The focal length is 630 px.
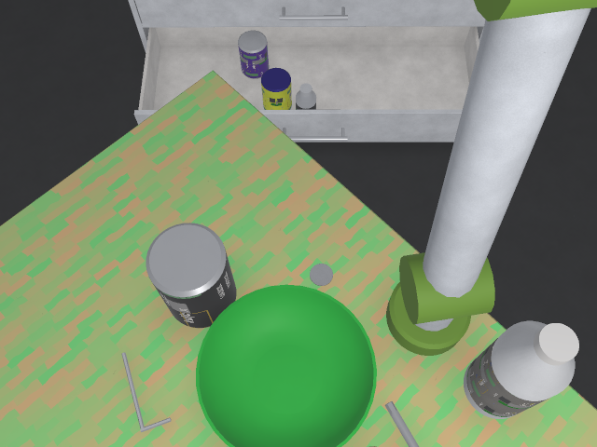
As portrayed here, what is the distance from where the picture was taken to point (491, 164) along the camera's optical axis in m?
0.40

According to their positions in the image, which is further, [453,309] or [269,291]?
[269,291]

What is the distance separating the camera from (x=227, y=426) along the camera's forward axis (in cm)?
59.8

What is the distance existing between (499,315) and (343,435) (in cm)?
92.9

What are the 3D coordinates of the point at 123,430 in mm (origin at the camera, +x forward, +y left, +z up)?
(622, 172, -204)

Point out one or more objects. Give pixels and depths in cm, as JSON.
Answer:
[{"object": "hex key", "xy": [135, 400], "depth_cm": 63.0}, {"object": "can", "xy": [191, 273], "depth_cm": 57.4}]

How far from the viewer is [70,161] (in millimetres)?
1598

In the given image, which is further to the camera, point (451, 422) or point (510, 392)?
point (451, 422)

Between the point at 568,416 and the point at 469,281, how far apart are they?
0.702 feet

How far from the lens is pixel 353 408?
608 mm

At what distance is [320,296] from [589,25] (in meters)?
1.52

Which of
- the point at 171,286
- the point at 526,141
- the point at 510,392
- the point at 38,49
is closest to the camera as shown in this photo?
the point at 526,141

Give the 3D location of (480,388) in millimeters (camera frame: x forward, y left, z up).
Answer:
(585, -169, -153)

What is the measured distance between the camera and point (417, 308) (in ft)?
1.79

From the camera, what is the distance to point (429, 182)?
156.7 centimetres

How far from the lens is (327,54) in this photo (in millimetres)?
1718

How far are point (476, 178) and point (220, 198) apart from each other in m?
0.38

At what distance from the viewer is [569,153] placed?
5.250 feet
